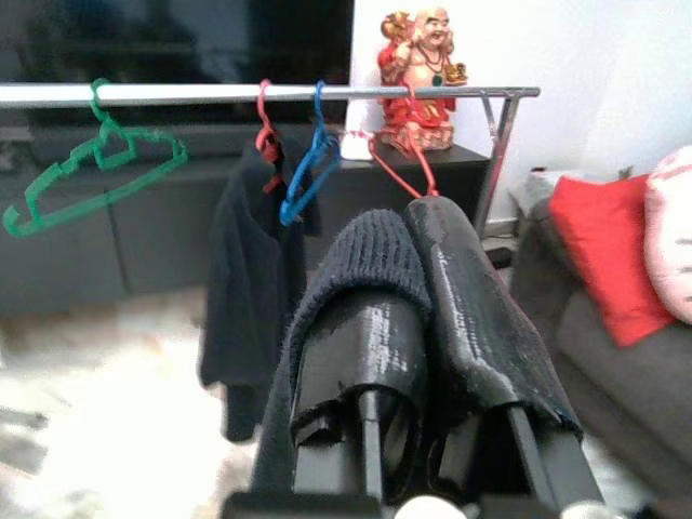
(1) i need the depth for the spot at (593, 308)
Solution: 97.8 cm
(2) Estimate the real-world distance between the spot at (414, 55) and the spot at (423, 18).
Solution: 11.3 cm
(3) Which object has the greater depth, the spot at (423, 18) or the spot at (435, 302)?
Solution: the spot at (423, 18)
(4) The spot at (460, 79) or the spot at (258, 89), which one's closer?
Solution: the spot at (258, 89)
